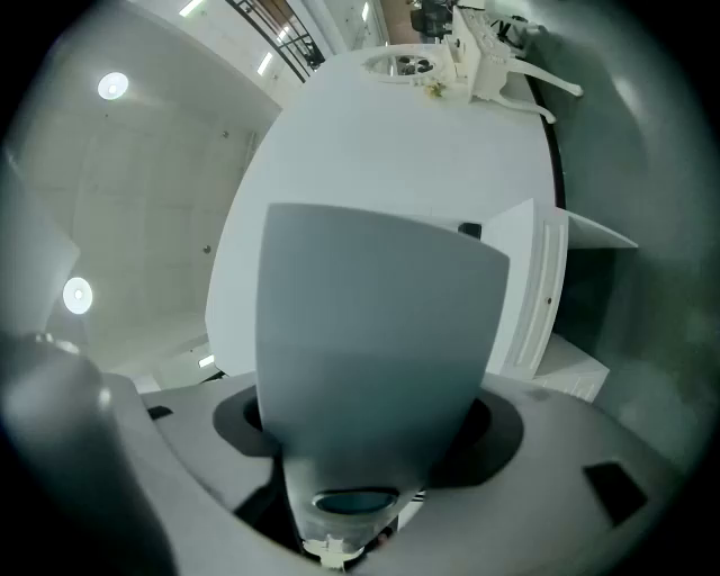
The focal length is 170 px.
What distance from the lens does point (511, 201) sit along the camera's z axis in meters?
0.637

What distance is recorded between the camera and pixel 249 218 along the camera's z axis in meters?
1.295

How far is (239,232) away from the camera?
1.361 meters

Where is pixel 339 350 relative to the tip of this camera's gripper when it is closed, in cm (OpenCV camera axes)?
(0.0, -3.2, -5.5)

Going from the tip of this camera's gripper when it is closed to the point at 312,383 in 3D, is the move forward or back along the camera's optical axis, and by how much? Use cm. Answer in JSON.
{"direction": "back", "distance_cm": 5.4}

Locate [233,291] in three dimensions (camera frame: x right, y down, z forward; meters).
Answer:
(-1.296, 0.089, 1.468)

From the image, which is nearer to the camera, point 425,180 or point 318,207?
point 318,207

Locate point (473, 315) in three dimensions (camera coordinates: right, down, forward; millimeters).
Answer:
(39, 11, 53)

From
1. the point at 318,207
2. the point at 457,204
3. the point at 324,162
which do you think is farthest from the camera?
the point at 324,162

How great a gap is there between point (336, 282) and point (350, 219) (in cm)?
1.9

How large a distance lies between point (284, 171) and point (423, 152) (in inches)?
40.19

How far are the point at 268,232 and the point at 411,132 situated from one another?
1.010m

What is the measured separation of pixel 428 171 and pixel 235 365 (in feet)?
8.657

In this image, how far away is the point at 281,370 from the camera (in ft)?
0.173

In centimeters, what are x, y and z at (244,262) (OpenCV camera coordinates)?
(-106.9, -18.6, 135.8)

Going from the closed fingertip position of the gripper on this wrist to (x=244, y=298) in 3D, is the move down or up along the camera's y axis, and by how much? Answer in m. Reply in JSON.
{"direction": "down", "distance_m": 0.094}

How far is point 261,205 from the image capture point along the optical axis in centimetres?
122.3

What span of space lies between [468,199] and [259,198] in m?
1.527

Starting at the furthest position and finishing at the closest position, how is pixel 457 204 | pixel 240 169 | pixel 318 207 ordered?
pixel 240 169 > pixel 457 204 > pixel 318 207

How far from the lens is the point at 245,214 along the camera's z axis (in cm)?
131.0

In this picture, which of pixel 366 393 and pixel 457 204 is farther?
pixel 457 204

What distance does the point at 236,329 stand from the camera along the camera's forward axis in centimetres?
152.7

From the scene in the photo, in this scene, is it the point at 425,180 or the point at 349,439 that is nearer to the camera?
the point at 349,439

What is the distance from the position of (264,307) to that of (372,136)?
45.74 inches

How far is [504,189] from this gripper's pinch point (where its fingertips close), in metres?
0.998

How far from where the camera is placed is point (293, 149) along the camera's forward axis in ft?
3.510

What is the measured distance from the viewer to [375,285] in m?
0.050
